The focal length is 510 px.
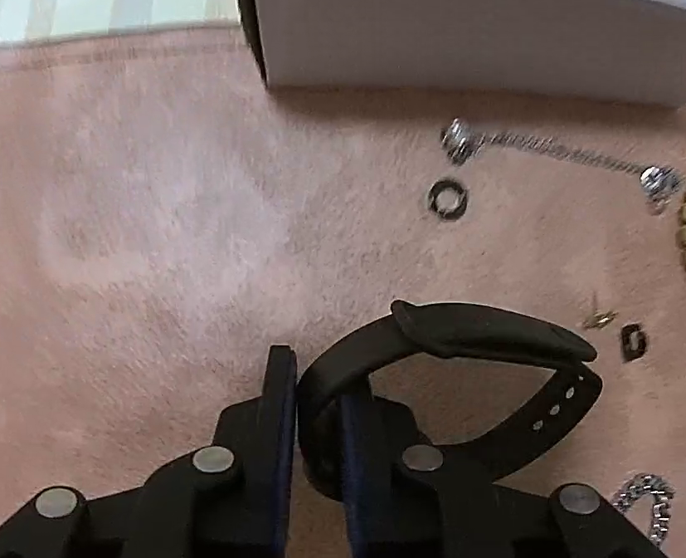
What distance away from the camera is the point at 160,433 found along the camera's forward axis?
17.1 cm

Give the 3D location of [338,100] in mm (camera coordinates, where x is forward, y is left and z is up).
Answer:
(187, 1, 68)

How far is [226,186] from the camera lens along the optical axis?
181 millimetres

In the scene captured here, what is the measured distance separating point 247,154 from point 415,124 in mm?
65

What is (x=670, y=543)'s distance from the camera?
18.7cm

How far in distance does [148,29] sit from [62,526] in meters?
0.188

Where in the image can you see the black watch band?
(474, 386)

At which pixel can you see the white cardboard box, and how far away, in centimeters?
(508, 54), 15.8 centimeters

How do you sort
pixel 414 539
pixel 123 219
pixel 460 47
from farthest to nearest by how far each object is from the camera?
pixel 123 219 > pixel 460 47 > pixel 414 539

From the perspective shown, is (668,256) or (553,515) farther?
(668,256)

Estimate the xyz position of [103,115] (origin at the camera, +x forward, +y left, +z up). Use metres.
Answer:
(0.178, 0.095, 0.063)

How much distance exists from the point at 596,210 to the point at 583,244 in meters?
0.017

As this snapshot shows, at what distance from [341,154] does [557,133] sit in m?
0.093

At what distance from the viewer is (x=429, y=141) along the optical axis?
18.9 centimetres

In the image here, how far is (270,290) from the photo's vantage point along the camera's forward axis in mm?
179

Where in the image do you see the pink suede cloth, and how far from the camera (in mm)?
(109, 245), 175 mm

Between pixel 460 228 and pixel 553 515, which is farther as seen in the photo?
pixel 460 228

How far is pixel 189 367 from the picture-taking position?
0.572 ft

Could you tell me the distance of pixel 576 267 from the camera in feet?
0.627

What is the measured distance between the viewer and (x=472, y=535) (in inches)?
2.67
